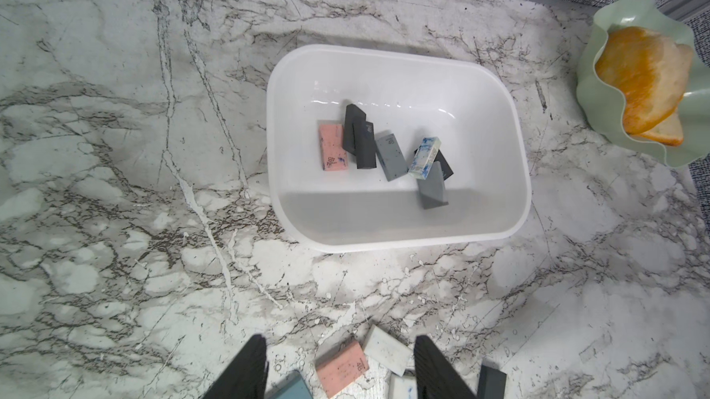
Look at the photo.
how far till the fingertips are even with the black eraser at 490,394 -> 91 mm
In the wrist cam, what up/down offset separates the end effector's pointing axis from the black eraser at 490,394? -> Down 195 mm
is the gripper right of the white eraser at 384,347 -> No
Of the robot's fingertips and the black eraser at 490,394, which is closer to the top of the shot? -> The robot's fingertips
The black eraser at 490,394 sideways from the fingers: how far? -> Right 153 mm
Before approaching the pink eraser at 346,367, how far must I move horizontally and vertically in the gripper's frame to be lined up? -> Right 10 mm, down 143 mm
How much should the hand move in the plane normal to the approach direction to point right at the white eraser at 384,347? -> Right 45 mm, down 139 mm
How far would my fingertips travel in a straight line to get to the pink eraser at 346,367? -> 166 mm
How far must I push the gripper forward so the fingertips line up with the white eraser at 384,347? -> 99 mm
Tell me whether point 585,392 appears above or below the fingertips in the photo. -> Below
